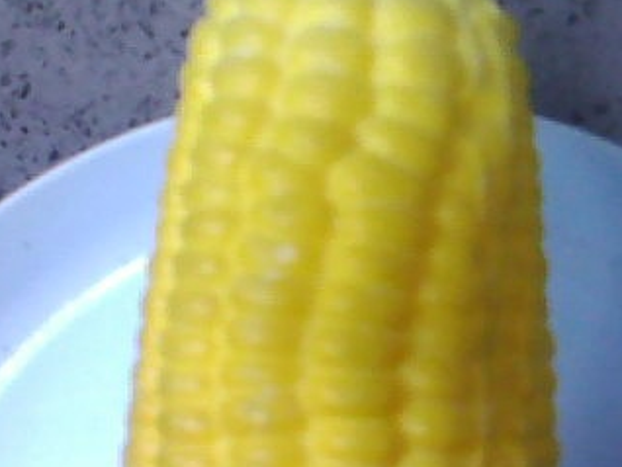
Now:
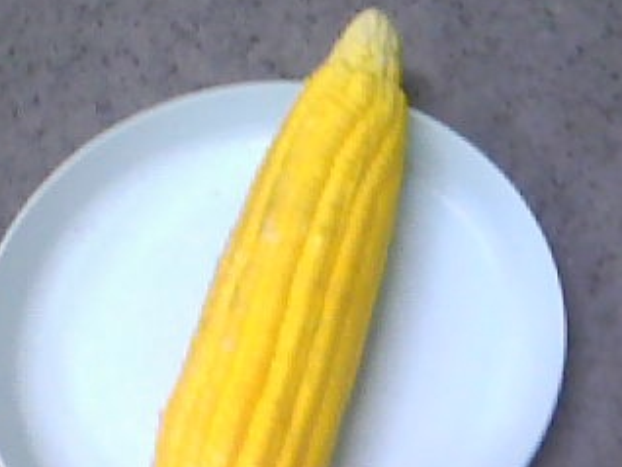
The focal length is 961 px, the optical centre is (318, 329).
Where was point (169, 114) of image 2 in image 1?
[6, 225]
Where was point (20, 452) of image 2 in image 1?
out of view
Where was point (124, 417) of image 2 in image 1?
out of view
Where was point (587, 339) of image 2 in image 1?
out of view
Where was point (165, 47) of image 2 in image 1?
out of view
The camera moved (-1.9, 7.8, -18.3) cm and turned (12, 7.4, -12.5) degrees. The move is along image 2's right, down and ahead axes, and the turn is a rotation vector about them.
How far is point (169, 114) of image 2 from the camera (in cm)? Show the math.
Same point in image 1: (6, 225)
Lens distortion: small
Corrected for the turn = (6, 225) rotated by (-12, -7.4, 12.5) degrees = (-125, 344)
Disparity in x = -125 - 169 = -294 px
Pixels from centre = -125 - 318 = -443 px
Depth = (focal length * move right - pixels from centre * move ahead) / disparity = (961 * (-1.9) - (-443) * (-18.3)) / (-294) = (-1825.9 - 8106.9) / (-294) = -9932.8 / (-294) = 33.8 cm
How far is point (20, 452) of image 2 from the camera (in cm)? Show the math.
Same point in image 1: out of view, so can't triangulate
Depth ~ 29.6 cm
